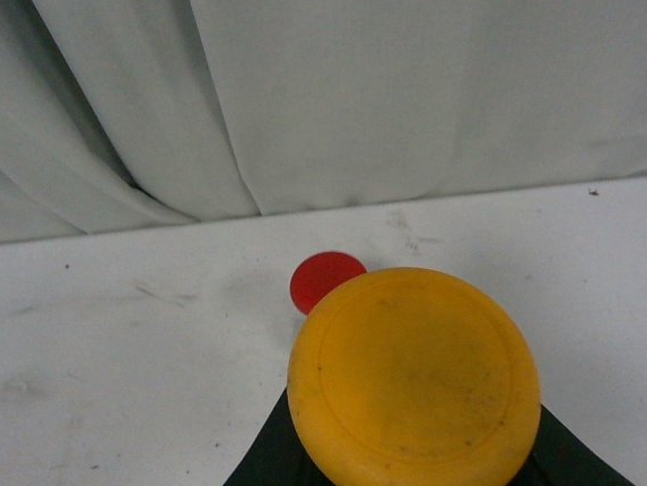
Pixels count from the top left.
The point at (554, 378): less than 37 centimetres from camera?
yes
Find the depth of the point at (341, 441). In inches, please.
~2.4 inches
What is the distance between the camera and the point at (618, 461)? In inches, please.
~8.5 inches
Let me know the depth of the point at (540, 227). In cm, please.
~30.7 centimetres
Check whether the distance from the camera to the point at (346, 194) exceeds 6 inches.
yes
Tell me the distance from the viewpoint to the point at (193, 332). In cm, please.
~29.1 centimetres
